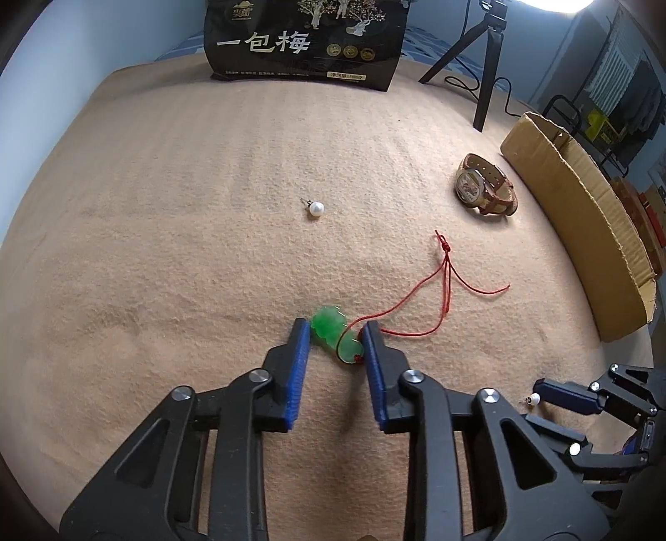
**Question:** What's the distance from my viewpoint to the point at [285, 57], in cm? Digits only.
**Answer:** 22.6

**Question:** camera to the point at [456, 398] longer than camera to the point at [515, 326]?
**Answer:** no

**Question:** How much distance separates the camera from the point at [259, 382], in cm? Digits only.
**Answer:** 7.3

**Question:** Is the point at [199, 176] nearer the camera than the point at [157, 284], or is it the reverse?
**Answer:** point at [157, 284]

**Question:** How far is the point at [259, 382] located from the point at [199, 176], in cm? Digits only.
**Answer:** 14.9

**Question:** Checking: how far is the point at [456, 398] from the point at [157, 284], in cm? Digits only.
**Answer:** 15.1

